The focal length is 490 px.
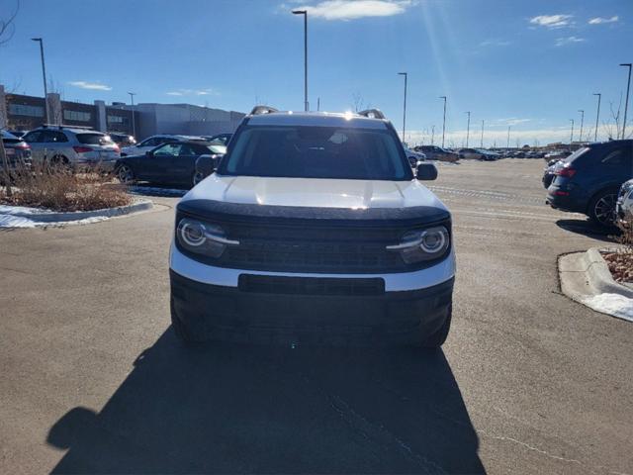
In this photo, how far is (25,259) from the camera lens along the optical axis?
20.2ft

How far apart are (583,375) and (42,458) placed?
344cm

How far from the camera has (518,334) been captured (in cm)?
418

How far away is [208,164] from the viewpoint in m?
4.96

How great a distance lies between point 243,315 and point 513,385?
6.25 ft

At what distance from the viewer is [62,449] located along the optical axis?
251cm

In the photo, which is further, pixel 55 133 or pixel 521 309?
pixel 55 133

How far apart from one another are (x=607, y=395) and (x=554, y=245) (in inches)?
203

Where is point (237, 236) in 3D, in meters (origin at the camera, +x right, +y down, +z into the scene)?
(-0.47, -0.01, 2.90)

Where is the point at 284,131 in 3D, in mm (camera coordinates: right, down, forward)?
(-304, -1005, 4613)

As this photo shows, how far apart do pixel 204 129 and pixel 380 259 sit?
3177 inches

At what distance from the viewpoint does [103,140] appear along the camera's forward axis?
53.9ft

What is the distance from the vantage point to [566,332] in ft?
13.9

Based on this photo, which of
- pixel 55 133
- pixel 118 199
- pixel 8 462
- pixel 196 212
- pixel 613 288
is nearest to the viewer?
pixel 8 462

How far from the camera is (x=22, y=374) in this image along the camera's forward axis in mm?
3275

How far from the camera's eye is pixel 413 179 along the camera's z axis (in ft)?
14.0

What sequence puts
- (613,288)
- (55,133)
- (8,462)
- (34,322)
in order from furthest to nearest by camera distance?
(55,133), (613,288), (34,322), (8,462)

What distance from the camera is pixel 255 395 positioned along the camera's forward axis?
10.1 ft

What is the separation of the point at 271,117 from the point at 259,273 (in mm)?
2471

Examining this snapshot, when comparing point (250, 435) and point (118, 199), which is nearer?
point (250, 435)

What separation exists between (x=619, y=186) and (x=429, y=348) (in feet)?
25.2

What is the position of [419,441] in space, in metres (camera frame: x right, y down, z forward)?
(0.56, 1.11, 2.65)

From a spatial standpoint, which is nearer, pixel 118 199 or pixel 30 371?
pixel 30 371
